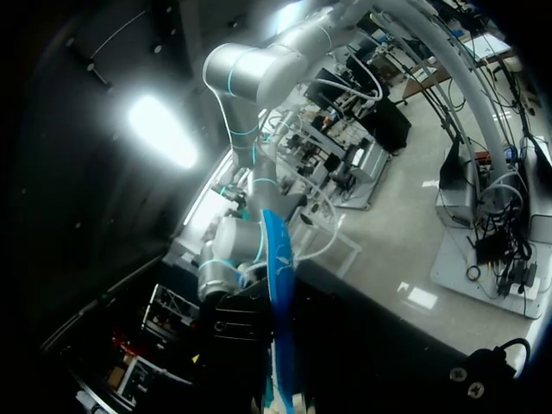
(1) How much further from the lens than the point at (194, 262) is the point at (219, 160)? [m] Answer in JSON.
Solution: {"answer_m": 3.78}
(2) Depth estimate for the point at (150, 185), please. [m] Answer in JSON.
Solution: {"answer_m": 3.34}
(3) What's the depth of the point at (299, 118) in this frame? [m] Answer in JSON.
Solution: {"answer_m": 1.72}
